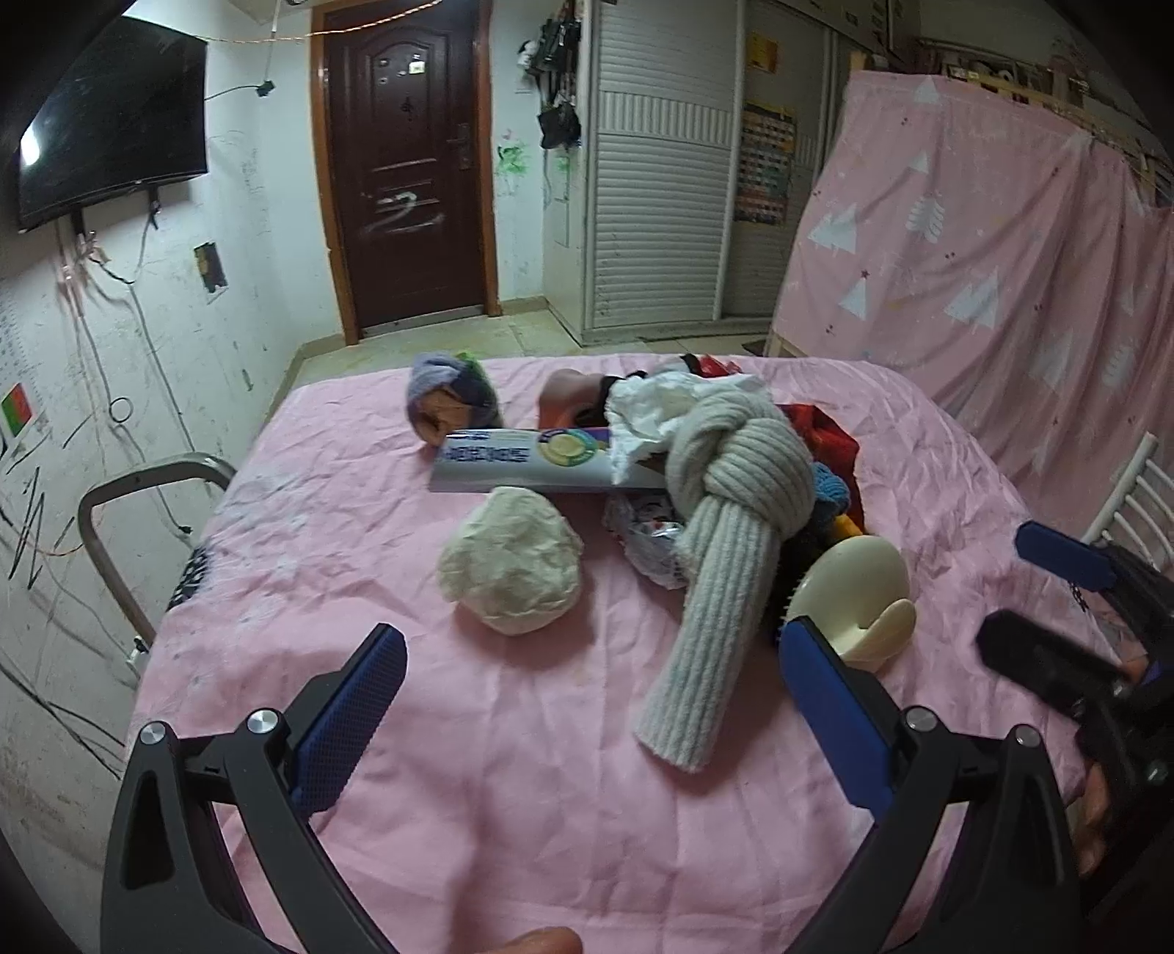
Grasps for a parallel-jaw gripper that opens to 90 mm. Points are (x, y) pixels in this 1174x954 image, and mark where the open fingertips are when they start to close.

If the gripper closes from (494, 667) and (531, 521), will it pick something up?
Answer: No

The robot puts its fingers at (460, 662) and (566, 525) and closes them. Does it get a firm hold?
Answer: No

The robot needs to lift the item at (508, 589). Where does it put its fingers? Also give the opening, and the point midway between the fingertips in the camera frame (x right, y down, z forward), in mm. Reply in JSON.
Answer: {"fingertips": [[415, 594], [609, 568]], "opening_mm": 80, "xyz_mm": [-31, 33, 176]}

